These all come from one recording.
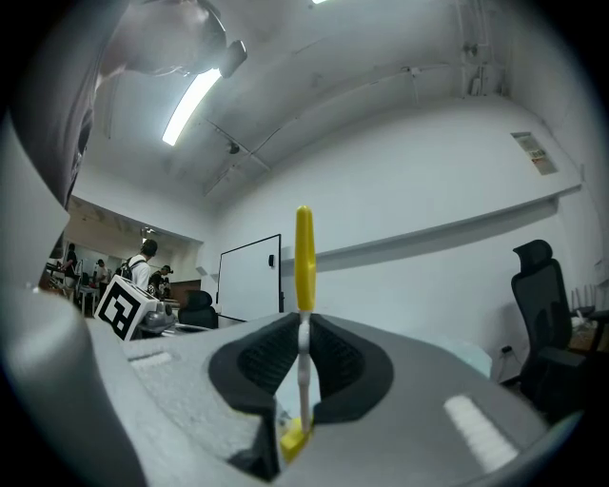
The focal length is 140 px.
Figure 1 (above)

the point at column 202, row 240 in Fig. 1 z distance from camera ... 2.83 m
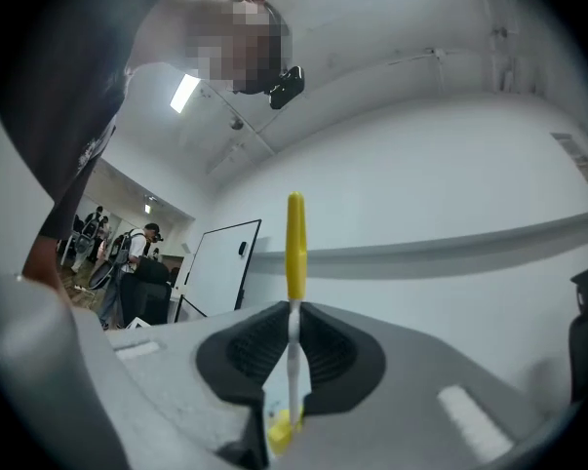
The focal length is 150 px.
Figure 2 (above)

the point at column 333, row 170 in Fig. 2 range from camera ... 1.33 m
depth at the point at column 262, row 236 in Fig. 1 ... 2.04 m
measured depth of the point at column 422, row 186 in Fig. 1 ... 1.08 m
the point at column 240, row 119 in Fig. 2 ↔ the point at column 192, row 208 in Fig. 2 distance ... 2.10 m
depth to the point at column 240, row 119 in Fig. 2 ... 1.73 m
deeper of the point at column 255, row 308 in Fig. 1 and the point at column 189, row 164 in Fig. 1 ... The point at column 189, row 164 in Fig. 1
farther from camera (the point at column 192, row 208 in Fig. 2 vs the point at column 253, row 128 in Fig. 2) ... The point at column 192, row 208 in Fig. 2
